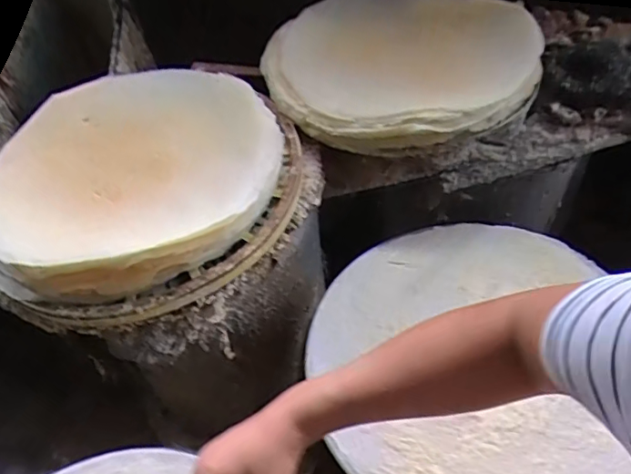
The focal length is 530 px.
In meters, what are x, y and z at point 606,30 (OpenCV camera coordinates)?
(0.417, -0.295, 0.758)

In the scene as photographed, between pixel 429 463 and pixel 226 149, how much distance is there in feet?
1.318

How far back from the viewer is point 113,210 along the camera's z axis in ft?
1.953

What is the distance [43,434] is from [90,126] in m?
1.054

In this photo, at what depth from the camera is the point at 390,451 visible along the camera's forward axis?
0.502 meters

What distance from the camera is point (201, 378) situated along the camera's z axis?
2.582 ft

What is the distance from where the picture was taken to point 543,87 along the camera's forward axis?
75.5cm

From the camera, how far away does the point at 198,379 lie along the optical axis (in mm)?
788

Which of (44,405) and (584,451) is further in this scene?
(44,405)

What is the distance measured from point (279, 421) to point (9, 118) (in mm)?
860

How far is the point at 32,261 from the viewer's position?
53.4cm

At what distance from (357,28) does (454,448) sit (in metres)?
0.630

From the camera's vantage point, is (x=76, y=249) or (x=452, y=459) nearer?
(x=452, y=459)

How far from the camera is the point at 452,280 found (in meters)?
0.619

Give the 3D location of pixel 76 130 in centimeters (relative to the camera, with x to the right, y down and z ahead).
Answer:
(-31.8, -14.1, 70.2)

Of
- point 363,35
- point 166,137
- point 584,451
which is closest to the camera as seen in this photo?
point 584,451

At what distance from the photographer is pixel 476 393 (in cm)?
38.9

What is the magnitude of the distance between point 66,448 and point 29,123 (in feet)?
3.479

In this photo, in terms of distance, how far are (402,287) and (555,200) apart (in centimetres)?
40.1

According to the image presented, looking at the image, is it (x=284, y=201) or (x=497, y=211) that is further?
(x=497, y=211)

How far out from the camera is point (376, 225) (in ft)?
3.106

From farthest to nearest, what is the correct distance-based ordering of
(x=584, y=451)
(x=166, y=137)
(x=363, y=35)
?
(x=363, y=35) > (x=166, y=137) > (x=584, y=451)

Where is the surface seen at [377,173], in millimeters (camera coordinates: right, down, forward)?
(85, -87, 729)
